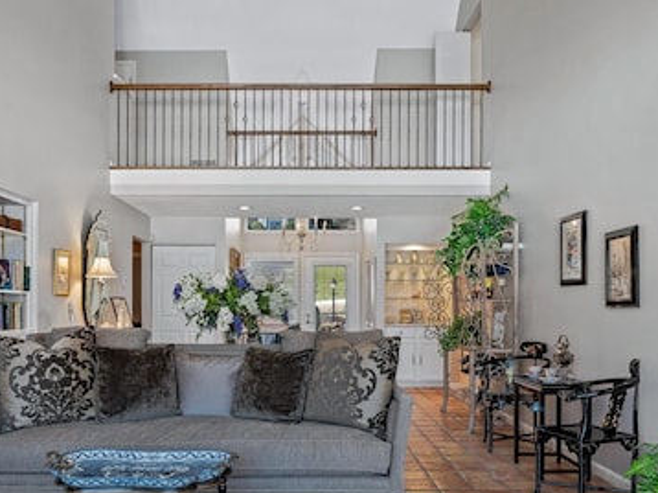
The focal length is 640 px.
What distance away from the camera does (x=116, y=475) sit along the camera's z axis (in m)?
2.39

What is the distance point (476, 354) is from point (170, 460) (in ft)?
13.5

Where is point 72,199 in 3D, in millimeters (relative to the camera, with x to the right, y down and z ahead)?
(-2446, -452, 5934)

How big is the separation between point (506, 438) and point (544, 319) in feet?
3.53

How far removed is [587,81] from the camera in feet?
16.5

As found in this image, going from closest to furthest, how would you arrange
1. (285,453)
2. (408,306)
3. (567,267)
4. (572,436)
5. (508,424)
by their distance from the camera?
(285,453)
(572,436)
(567,267)
(508,424)
(408,306)

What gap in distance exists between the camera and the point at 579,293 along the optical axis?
5.05 m

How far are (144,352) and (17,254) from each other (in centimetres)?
209

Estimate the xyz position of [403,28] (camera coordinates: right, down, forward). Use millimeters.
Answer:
(1009, -3110, 9962)

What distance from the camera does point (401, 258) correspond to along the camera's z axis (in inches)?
382

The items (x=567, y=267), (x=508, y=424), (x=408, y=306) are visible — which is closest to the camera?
(x=567, y=267)

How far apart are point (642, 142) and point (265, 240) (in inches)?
277

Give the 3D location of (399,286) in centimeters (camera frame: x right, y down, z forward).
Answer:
(100, 60, 969)

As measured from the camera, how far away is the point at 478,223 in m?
6.09

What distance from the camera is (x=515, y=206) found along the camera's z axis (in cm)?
653

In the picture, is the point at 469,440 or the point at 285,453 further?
the point at 469,440

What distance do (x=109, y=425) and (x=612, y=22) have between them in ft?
13.3

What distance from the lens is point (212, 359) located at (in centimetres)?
381

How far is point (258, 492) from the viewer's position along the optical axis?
10.3 ft

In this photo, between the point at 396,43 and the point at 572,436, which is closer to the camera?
the point at 572,436

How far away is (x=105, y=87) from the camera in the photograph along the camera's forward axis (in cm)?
715

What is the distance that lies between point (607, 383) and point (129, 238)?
5722 mm
